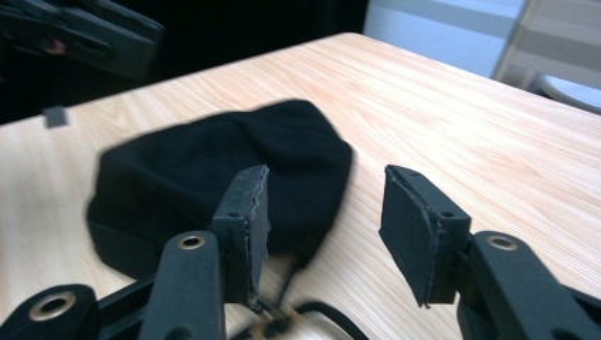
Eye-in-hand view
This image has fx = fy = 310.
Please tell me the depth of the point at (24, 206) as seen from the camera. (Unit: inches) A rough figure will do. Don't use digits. ten inches
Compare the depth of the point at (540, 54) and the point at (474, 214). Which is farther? the point at (540, 54)
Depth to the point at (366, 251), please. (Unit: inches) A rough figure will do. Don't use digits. nine inches
